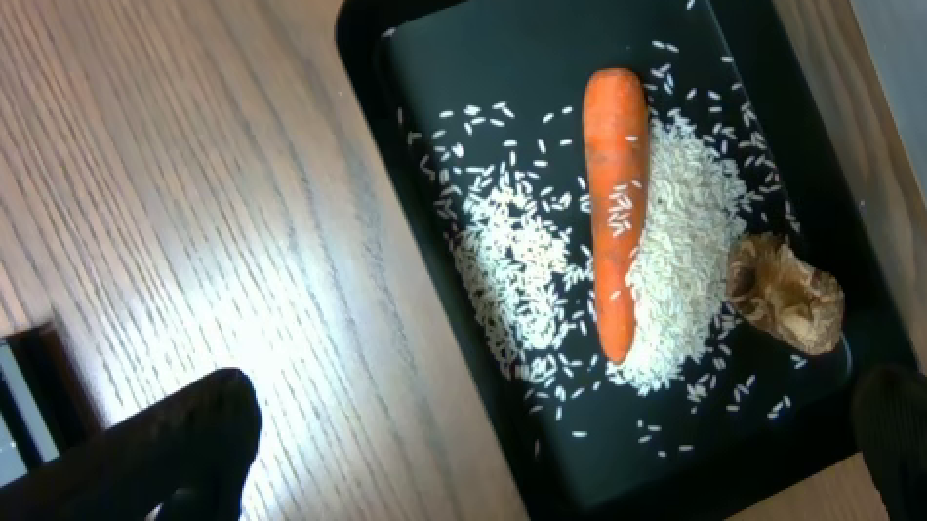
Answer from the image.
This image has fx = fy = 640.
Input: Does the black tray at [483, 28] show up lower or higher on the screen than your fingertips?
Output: higher
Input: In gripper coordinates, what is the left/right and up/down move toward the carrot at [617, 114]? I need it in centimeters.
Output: 2.7 cm to the right / 3.1 cm down
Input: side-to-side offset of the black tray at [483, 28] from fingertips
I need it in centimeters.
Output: 3.7 cm to the left
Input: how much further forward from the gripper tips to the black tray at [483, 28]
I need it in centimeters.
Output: 23.7 cm
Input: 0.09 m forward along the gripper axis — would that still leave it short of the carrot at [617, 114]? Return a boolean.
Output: true
